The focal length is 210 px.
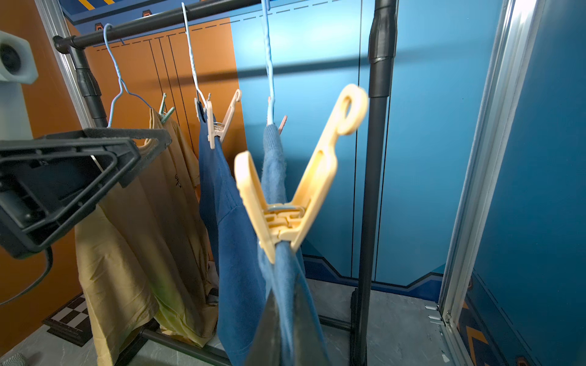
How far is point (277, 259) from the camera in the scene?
3.16 inches

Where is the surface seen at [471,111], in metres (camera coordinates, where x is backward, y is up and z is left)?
(-0.457, 0.140, -0.411)

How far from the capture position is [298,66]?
1.719ft

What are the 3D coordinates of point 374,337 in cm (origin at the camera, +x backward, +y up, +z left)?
(-52.4, -38.0, -22.4)

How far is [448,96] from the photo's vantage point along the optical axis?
0.459 m

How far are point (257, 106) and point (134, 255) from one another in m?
0.432

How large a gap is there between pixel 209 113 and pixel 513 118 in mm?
560

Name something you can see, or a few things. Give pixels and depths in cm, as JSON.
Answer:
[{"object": "yellow clothespin", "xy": [298, 197], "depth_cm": 8.2}]

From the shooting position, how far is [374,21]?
246 millimetres

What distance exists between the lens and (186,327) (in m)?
0.456

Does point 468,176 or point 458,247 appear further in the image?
point 458,247

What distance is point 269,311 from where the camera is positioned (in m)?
0.076

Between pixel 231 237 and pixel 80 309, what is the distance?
744mm

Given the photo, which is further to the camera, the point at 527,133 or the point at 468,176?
the point at 468,176

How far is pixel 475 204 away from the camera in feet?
1.571

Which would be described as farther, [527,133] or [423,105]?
[423,105]

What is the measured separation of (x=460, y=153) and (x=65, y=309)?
1176 millimetres

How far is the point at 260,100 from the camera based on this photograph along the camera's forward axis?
57.8 cm
